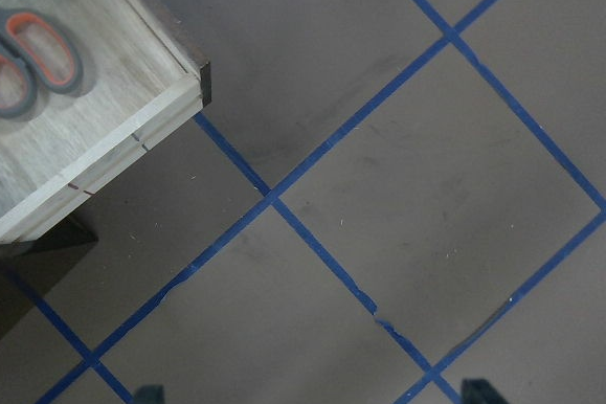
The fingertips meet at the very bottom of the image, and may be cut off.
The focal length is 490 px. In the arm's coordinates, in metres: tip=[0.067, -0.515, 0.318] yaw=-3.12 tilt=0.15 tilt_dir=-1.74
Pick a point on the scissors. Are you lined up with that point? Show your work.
Scissors: pixel (16, 42)
Where the gripper would land: (280, 288)
Offset right in the picture ≈ -0.191 m
Offset up in the picture ≈ 0.197 m
Picture right, in the arm's axes = (cos(yaw), sin(yaw)) = (cos(-3.12), sin(-3.12)) = (-1.000, -0.022)
Picture up, in the arm's axes = (-sin(yaw), cos(yaw)) = (0.022, -1.000)
Move = offset right × picture right + offset up × picture up = -0.191 × (-1.000, -0.022) + 0.197 × (0.022, -1.000) = (0.195, -0.193) m
New position = tip + move = (0.067, -0.515) + (0.195, -0.193) = (0.262, -0.708) m
Length of the move = √(0.195² + (-0.193)²) = 0.274 m
Lined up (within 0.02 m)? 0.274 ≥ 0.02, so no
